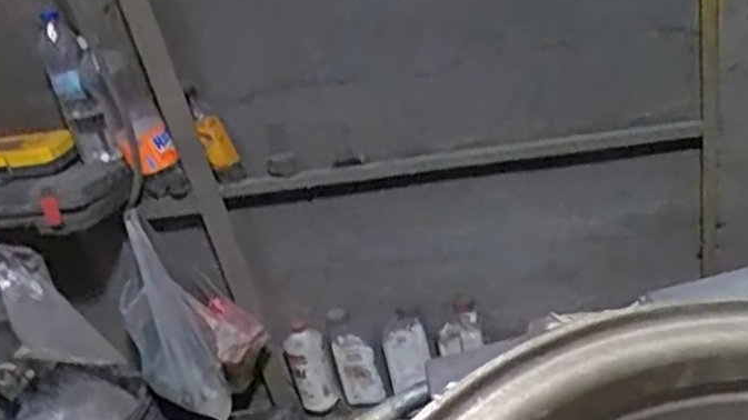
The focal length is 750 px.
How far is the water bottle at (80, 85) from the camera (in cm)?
130.8
